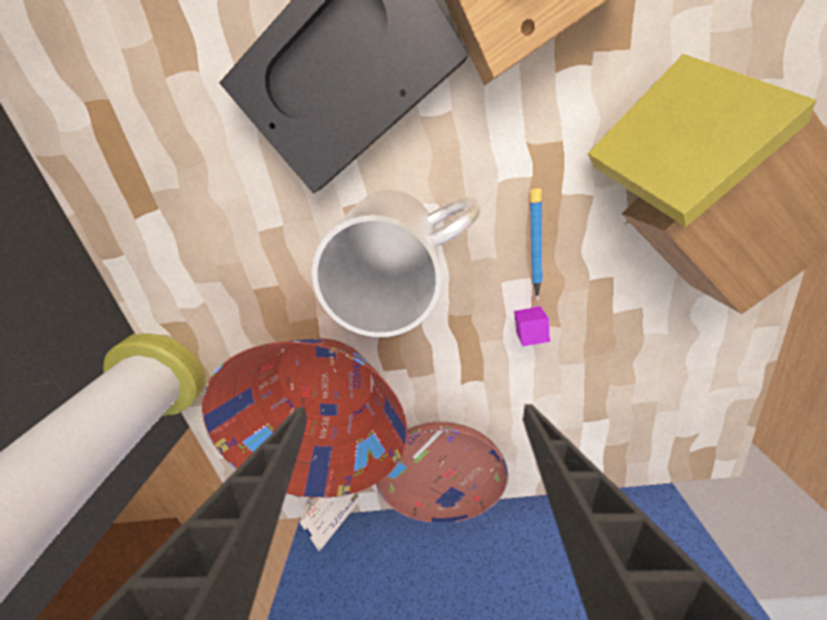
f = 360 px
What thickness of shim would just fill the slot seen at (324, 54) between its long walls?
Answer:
3.9cm
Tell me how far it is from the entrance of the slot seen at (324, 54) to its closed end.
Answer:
0.9cm
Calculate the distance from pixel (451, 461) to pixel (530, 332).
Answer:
19.3cm
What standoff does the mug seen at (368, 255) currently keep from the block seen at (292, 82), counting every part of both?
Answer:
2.6cm
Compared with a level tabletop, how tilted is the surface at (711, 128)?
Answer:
53°
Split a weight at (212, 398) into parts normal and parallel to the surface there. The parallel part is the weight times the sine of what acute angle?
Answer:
62°
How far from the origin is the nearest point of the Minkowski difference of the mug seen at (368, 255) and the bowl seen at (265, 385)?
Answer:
3.9cm
